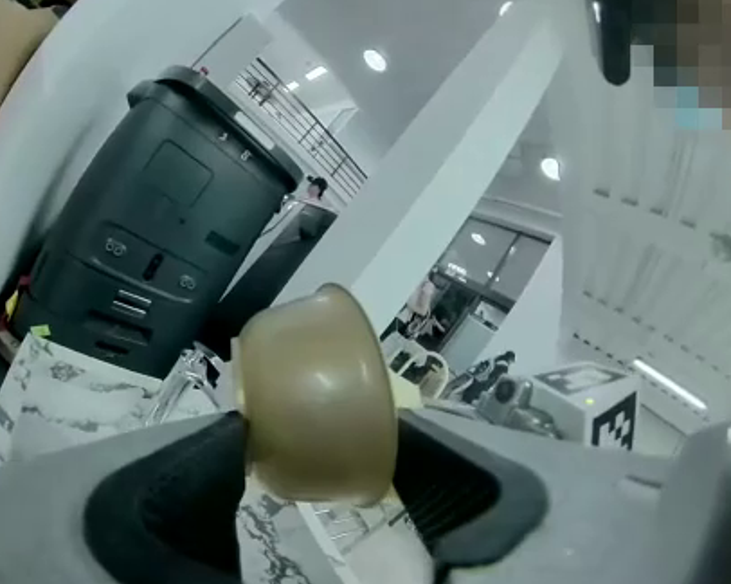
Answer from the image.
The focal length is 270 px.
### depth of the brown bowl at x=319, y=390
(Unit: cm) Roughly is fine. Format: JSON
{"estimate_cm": 10}

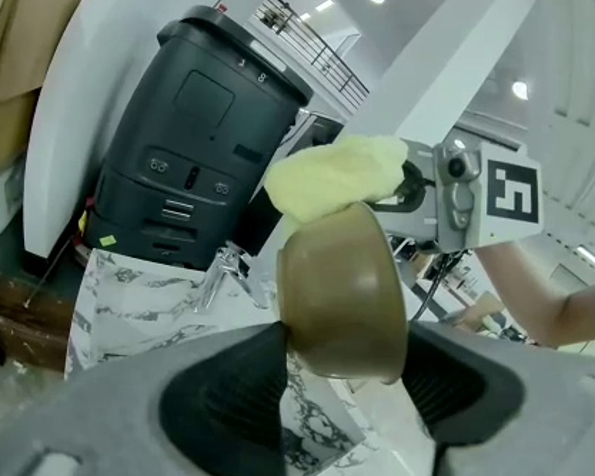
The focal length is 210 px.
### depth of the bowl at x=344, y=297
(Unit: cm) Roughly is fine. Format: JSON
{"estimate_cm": 10}

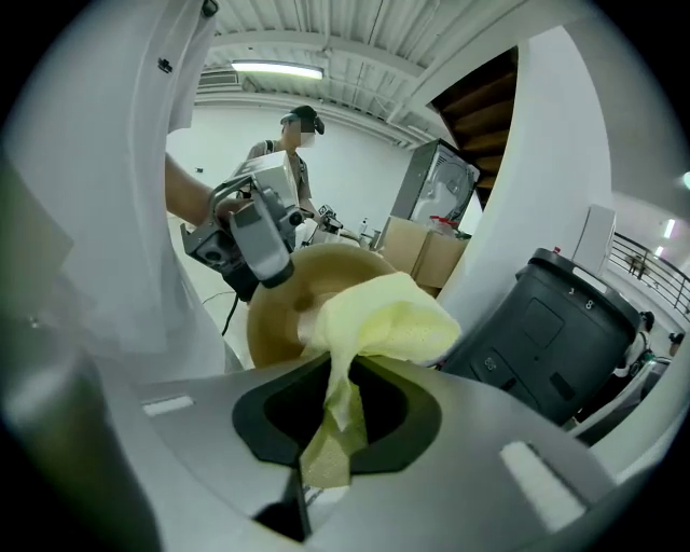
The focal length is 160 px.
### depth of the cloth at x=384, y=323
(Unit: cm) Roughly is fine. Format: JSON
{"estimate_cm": 9}

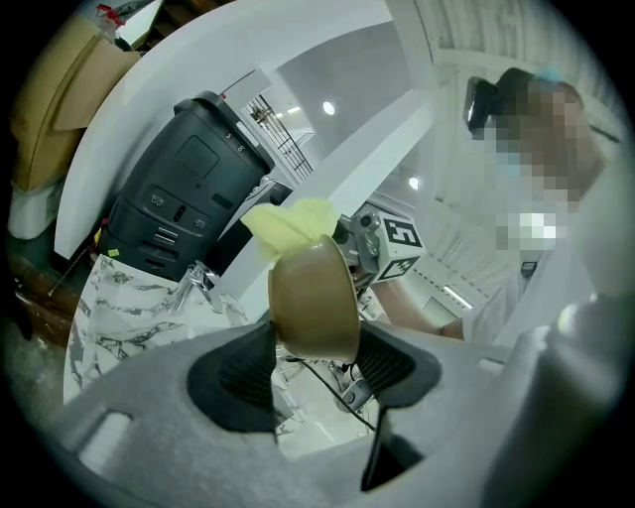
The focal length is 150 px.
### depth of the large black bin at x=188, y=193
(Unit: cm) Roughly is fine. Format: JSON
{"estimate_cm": 51}

